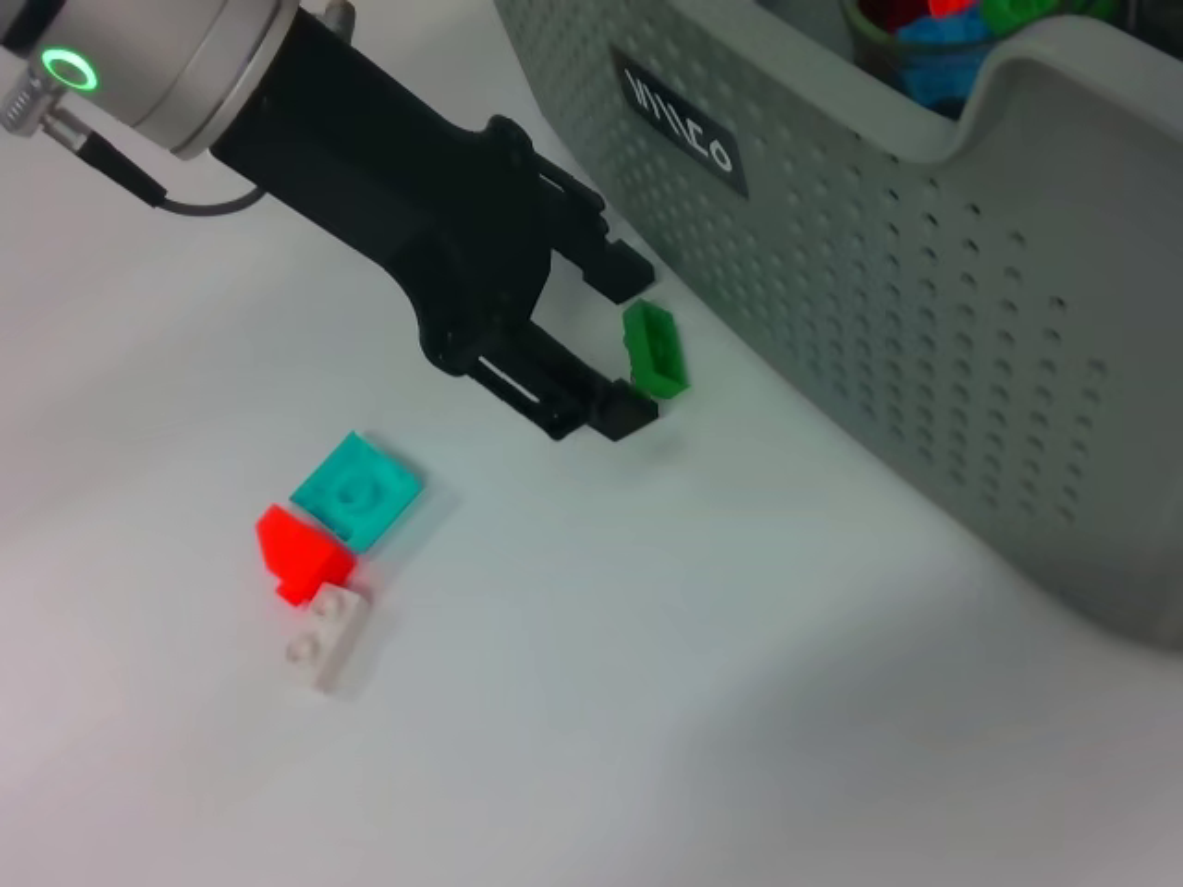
**Horizontally speaking, is the green block at 651,331 between the red block at 305,558 and the left edge of the image? Format: JSON**
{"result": "no"}

**When a scanner sweeps this picture from top to bottom, does it reach the red block at 305,558 earlier than the green block at 651,331? Format: JSON**
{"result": "no"}

**Would a robot that believes the green block at 651,331 is further left than the red block at 305,558 in this view be mistaken? Format: JSON**
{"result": "yes"}

